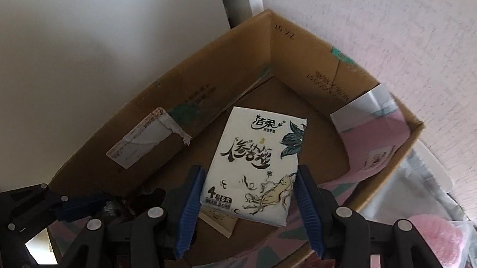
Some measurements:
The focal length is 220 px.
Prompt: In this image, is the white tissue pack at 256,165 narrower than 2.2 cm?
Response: No.

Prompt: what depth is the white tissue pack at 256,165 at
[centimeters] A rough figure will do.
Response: 11

